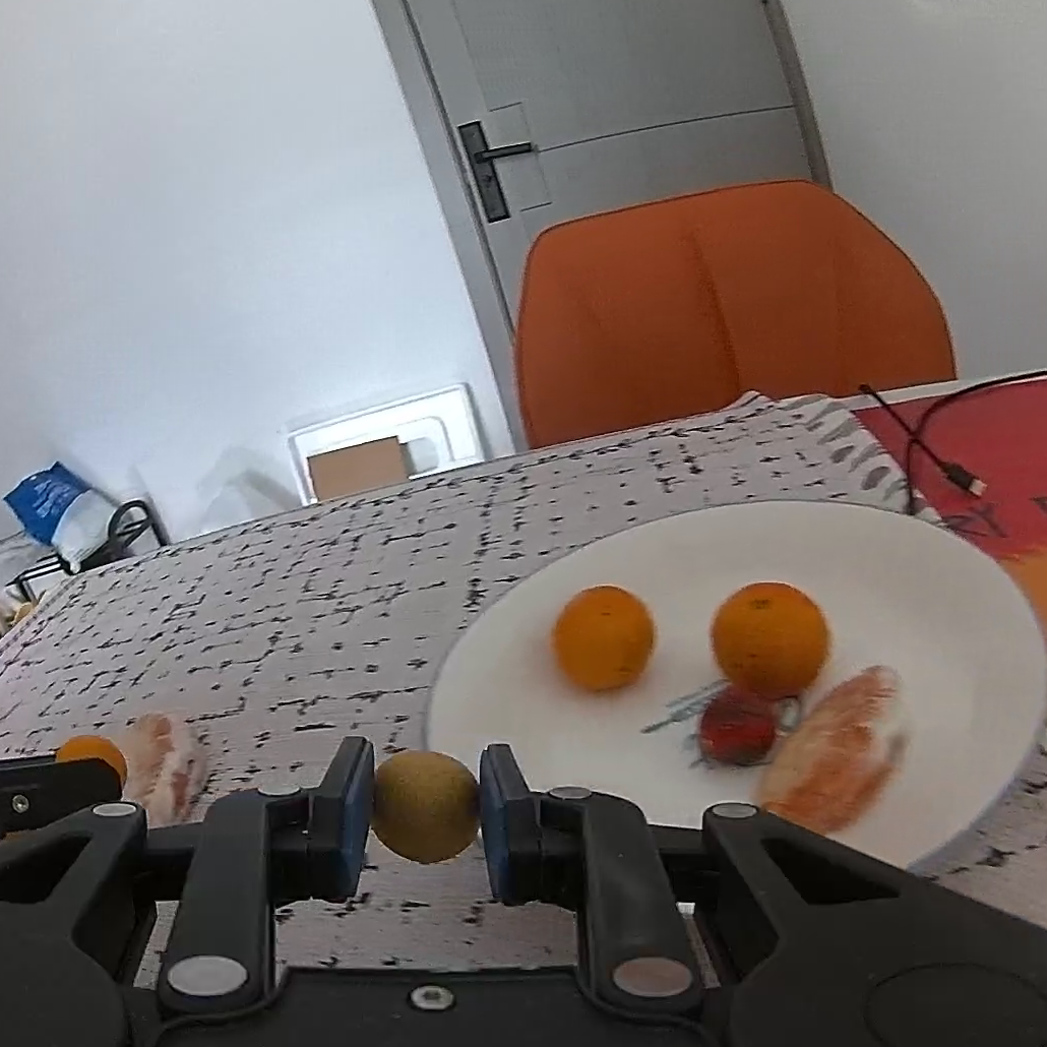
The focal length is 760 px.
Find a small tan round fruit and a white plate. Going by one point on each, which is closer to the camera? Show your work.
Small tan round fruit: pixel (424, 811), depth ≈ 12.9 cm
White plate: pixel (916, 600), depth ≈ 23.6 cm
Comparison: 12.9 < 23.6
Closer: small tan round fruit
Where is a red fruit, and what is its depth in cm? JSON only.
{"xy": [741, 724], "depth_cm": 22.3}
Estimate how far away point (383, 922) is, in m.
0.22
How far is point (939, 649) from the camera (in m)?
0.22
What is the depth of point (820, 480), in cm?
38.2
